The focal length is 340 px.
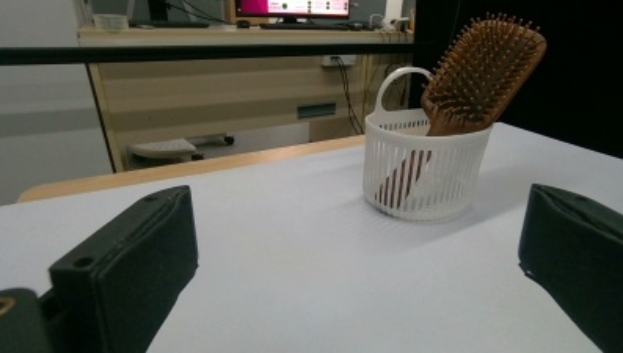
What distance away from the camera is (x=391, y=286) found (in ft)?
0.864

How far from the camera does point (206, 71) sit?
4.448ft

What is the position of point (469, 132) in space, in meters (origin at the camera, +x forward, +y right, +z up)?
(0.338, 0.160, 0.044)

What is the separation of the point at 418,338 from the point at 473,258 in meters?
0.111

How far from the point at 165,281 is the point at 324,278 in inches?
8.12

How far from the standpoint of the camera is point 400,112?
0.390m

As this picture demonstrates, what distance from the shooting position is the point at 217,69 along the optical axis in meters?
1.370

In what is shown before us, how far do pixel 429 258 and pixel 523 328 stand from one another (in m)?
0.086

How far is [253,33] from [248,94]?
25.1cm

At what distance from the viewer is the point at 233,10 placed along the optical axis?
5.342 ft

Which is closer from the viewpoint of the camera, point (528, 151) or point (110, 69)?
point (528, 151)

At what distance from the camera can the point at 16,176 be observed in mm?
1160

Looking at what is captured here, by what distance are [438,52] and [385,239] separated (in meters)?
1.307

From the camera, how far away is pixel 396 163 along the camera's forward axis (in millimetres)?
329

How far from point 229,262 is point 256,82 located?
1.288m

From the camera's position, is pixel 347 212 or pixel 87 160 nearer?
pixel 347 212

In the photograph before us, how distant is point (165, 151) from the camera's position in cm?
183.7

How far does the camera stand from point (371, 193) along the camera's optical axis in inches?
14.48

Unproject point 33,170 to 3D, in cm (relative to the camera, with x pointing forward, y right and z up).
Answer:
(117.6, -95.1, 2.1)

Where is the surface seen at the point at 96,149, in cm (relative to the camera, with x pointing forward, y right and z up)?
(125.7, -78.8, 9.8)

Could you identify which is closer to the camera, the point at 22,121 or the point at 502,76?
the point at 502,76

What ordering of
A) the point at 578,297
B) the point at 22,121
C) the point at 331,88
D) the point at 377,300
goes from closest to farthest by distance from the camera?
1. the point at 578,297
2. the point at 377,300
3. the point at 22,121
4. the point at 331,88

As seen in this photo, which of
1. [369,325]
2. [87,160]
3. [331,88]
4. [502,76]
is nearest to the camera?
[369,325]
